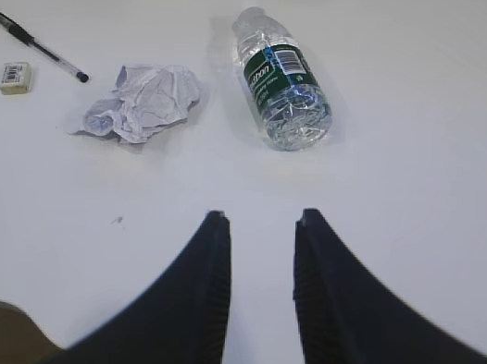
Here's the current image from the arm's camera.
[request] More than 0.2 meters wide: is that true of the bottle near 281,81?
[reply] no
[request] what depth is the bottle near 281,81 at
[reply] ~39.5 centimeters
